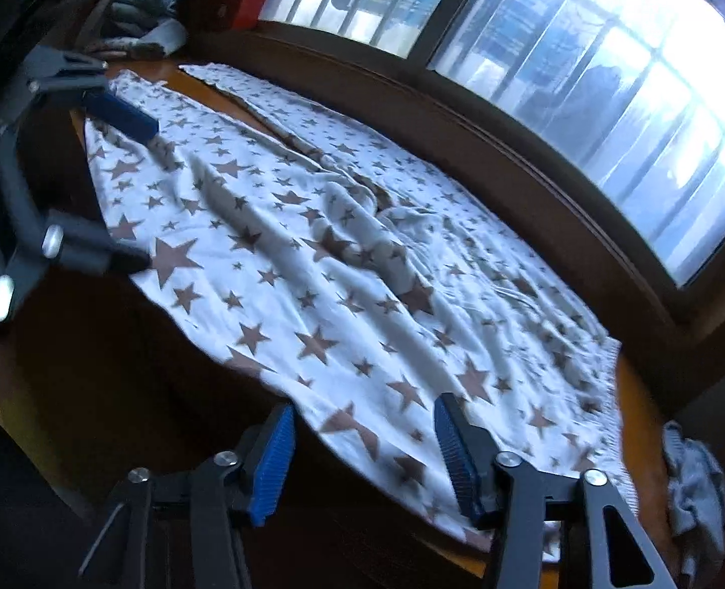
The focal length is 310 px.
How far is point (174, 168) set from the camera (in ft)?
0.662

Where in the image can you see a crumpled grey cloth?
(698, 480)

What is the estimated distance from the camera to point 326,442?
10.9 centimetres

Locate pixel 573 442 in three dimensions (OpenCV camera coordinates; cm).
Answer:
(15.3, 10.4, 16.5)

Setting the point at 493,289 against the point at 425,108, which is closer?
the point at 493,289

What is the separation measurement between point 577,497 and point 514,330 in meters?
0.178

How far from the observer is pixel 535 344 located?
0.224 m

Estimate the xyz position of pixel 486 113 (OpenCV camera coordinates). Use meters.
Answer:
(0.216, -0.322, 0.445)

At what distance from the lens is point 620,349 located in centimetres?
35.1

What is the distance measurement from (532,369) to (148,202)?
30.4 centimetres

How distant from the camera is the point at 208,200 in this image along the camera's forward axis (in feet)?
0.637

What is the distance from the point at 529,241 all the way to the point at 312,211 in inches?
13.67

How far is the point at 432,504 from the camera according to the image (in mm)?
106

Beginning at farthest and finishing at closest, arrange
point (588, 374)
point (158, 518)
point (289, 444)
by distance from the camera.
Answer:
point (588, 374)
point (289, 444)
point (158, 518)

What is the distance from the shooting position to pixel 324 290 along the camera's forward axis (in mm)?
173

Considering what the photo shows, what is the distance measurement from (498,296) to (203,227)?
232 mm

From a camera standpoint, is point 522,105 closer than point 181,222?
No

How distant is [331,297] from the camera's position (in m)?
0.172
